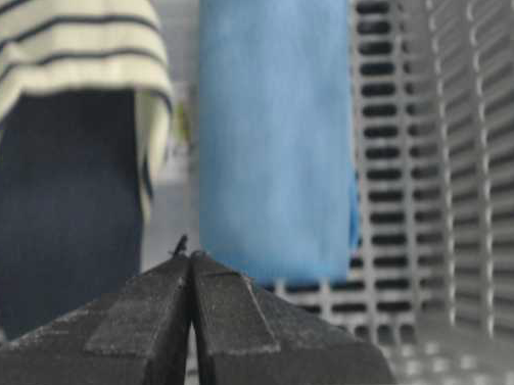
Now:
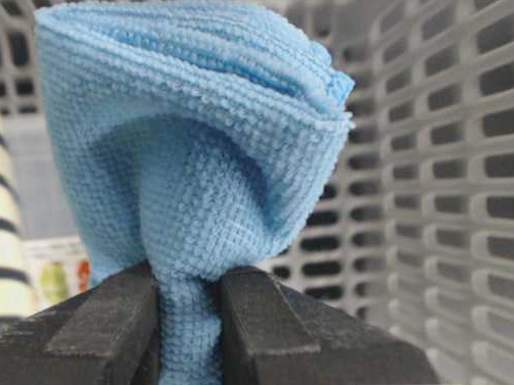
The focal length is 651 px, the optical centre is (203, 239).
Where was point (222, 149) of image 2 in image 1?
out of view
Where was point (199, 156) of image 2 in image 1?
out of view
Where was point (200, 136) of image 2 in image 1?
out of view
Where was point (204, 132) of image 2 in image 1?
out of view
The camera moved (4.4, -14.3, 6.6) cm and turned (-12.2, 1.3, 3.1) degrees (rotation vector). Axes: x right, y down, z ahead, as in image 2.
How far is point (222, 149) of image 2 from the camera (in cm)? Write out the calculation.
Match in image 1: out of view, so can't triangulate
Depth ≈ 12.2 cm
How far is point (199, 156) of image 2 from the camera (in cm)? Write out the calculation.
Match in image 1: out of view, so can't triangulate
Depth ≈ 12.3 cm
